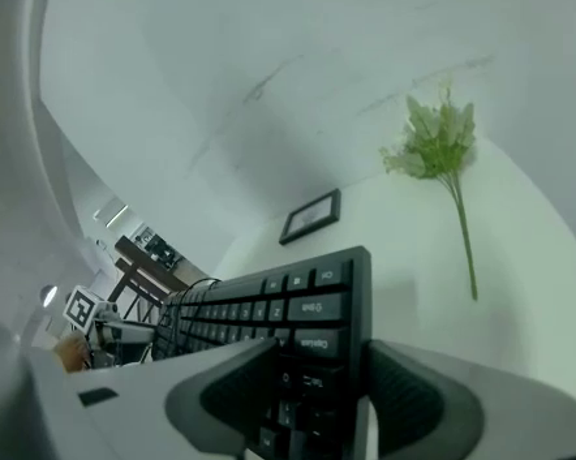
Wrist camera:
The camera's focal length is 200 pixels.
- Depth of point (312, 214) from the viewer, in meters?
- Close to 0.45 meters.
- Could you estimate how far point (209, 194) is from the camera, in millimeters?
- It's 662 millimeters away.
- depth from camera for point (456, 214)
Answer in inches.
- Maybe 8 inches.
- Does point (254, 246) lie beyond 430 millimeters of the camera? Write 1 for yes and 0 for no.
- 1
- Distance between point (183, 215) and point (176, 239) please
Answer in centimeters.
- Estimated: 25 centimeters.
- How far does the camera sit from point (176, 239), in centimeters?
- About 100 centimeters from the camera.
